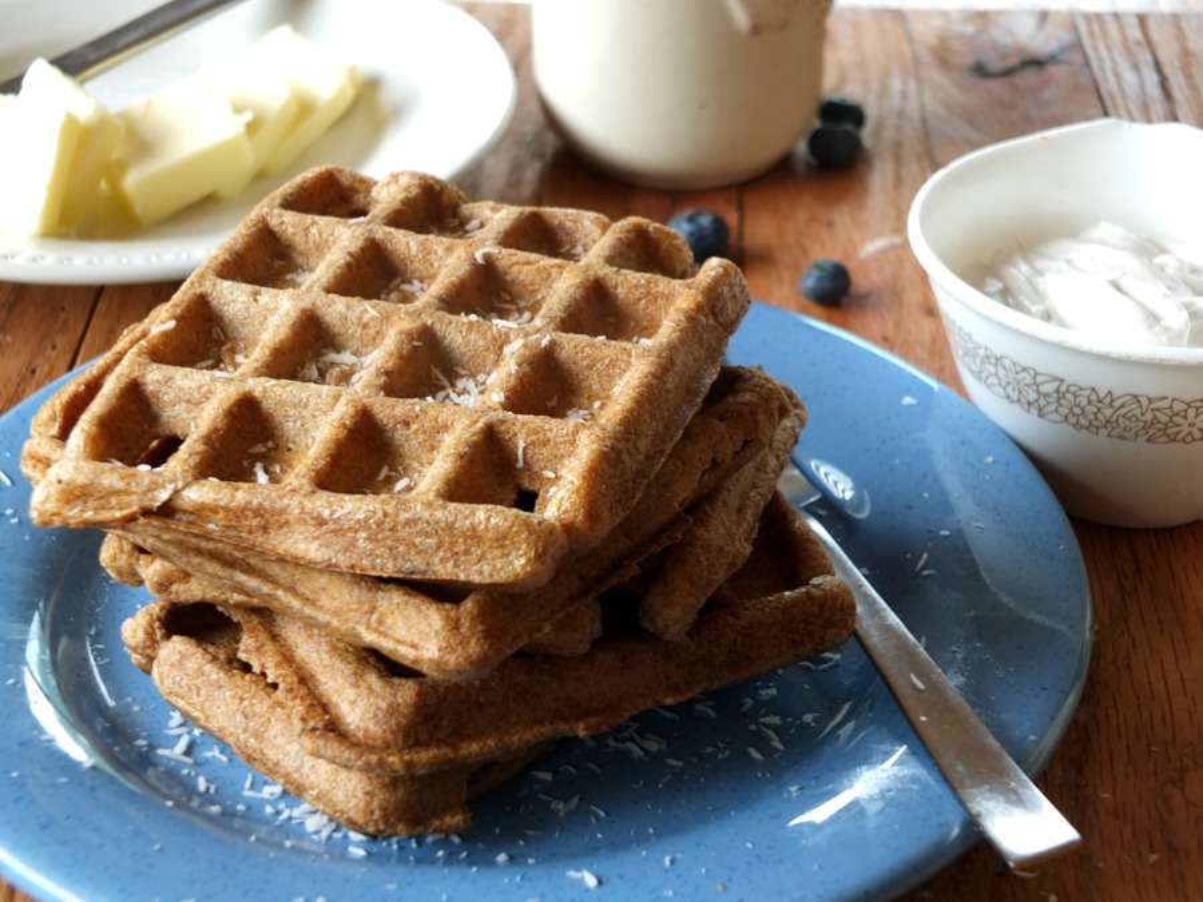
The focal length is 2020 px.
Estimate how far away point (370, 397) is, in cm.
30.5
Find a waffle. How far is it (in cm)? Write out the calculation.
Pixel: (519, 687)
Opposite edges: (177, 703), (850, 628)
Span in pixels = √((850 − 177)² + (703 − 628)²) = 677 px
Real span ≈ 10.0 cm
Depth = focal length × real span ÷ span in pixels = 2020 × 10.0 ÷ 677 = 29.8 cm
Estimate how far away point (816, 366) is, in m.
0.381
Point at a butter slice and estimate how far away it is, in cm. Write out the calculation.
Pixel: (87, 143)
Opposite edges: (44, 60), (82, 219)
Span in pixels = √((82 − 44)² + (219 − 60)²) = 163 px
Real span ≈ 3.6 cm
Depth = focal length × real span ÷ span in pixels = 2020 × 3.6 ÷ 163 = 44.6 cm
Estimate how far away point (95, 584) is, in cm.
33.3
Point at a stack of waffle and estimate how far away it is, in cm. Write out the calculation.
Pixel: (436, 489)
Opposite edges: (28, 476), (790, 509)
Span in pixels = √((790 − 28)² + (509 − 476)²) = 763 px
Real span ≈ 11.4 cm
Depth = focal length × real span ÷ span in pixels = 2020 × 11.4 ÷ 763 = 30.2 cm
